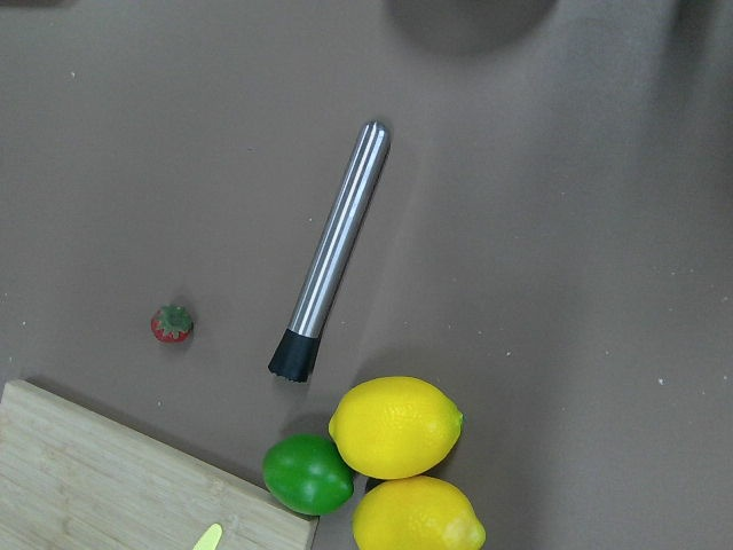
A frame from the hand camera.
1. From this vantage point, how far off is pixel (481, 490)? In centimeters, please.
37.4 centimeters
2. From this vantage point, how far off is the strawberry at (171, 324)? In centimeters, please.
43.5 centimeters
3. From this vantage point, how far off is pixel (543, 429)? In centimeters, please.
36.4 centimeters
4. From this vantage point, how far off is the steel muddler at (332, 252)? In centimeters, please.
40.2 centimeters
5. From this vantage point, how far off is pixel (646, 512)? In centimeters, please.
34.1 centimeters
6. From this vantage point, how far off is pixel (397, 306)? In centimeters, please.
40.2 centimeters
